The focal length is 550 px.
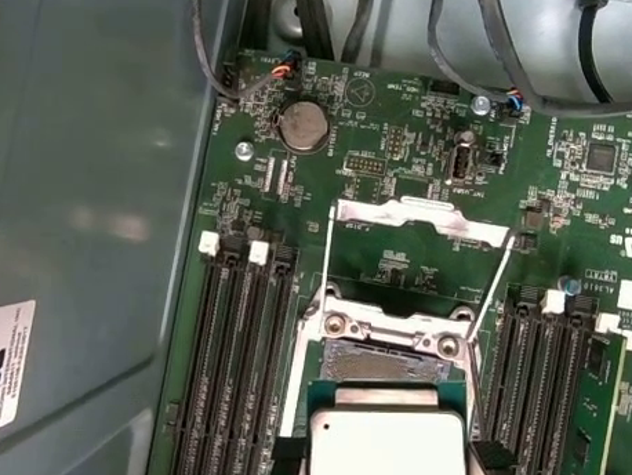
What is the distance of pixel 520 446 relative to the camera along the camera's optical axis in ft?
0.720

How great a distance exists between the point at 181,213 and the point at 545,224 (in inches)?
5.89

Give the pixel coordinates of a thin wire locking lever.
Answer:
(490,289)

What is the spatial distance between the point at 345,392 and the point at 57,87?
0.103m

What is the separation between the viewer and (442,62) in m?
0.178

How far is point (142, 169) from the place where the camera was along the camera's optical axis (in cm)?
18.3

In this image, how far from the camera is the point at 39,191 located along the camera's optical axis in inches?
5.03

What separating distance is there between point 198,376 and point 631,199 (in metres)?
0.192

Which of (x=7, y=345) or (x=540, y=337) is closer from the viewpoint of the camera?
(x=7, y=345)

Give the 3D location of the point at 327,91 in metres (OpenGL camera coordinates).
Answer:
(0.005, 0.062, -0.228)

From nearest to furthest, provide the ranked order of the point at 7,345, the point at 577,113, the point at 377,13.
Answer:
the point at 7,345
the point at 577,113
the point at 377,13

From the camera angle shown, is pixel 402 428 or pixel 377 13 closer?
pixel 402 428

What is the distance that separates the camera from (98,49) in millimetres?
140

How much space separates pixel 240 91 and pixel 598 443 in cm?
18.7

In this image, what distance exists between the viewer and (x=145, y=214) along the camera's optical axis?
192 millimetres

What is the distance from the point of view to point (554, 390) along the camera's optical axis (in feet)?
0.711

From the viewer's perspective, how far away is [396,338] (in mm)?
219

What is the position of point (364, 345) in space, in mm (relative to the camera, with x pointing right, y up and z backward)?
(20, -44, -223)
